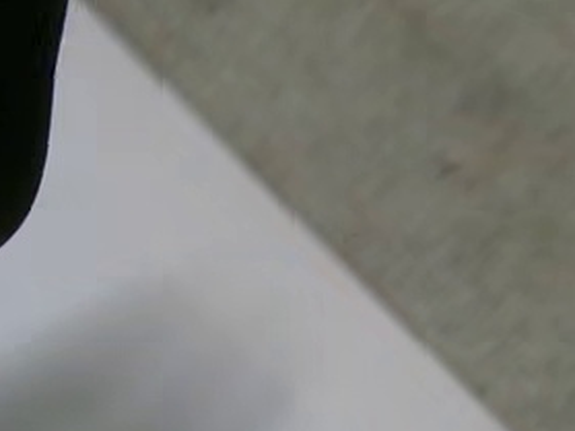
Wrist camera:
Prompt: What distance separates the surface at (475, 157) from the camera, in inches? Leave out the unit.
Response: 21.4

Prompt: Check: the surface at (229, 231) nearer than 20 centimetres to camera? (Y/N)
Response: N

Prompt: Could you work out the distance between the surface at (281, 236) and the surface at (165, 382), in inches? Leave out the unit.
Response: 8.0

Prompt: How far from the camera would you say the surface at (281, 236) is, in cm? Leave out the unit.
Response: 55.9

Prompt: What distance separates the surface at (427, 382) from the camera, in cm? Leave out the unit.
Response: 55.1

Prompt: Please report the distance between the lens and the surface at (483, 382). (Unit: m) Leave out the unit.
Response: 0.586

